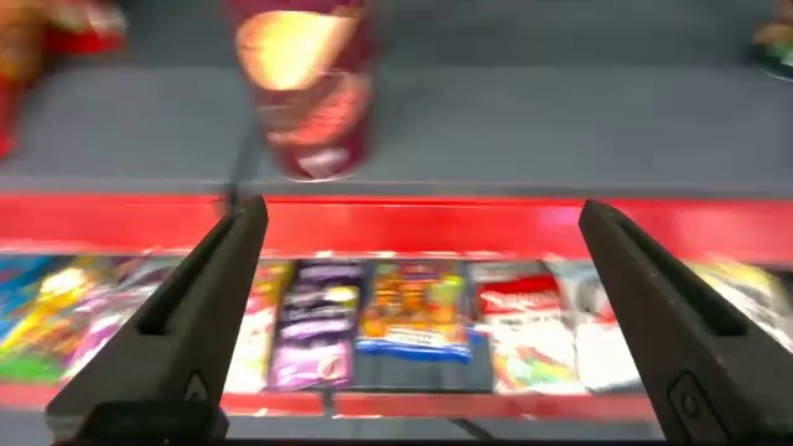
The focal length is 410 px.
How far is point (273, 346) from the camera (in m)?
0.59
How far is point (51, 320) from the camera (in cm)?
60.3
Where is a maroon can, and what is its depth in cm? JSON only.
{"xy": [305, 86], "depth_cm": 20.0}
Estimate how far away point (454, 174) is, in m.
0.25
